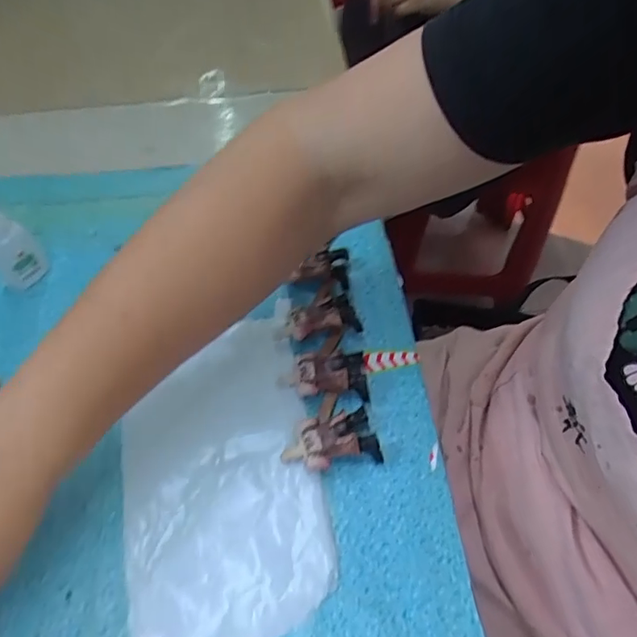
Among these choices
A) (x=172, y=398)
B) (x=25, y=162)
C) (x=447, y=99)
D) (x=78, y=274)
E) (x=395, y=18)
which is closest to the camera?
(x=447, y=99)

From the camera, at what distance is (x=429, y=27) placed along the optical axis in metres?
0.260

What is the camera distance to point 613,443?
0.266m

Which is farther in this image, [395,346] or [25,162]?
[25,162]

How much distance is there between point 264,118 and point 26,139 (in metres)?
0.332

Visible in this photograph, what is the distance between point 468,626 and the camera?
0.292 metres

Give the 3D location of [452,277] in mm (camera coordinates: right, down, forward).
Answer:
(291, -88, 1151)

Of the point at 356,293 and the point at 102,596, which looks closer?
the point at 102,596

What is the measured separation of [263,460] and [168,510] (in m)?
0.063

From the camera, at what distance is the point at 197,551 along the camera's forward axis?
1.000 ft

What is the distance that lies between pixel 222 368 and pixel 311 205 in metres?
0.144

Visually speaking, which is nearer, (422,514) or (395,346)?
(422,514)

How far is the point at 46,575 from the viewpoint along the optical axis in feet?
0.973

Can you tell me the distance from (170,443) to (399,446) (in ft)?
0.486

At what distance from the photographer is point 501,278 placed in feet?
3.849

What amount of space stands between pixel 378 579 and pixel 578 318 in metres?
0.186

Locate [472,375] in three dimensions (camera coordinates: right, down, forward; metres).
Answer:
(0.146, 0.054, 0.500)

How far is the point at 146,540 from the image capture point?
12.13 inches

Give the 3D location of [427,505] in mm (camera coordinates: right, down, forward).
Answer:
(67, 115, 327)

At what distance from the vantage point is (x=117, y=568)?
29.9 centimetres

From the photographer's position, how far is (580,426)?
0.987 ft

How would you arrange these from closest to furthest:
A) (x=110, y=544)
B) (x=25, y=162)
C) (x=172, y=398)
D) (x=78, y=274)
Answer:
(x=110, y=544) < (x=172, y=398) < (x=78, y=274) < (x=25, y=162)

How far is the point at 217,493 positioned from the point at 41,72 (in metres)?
0.687
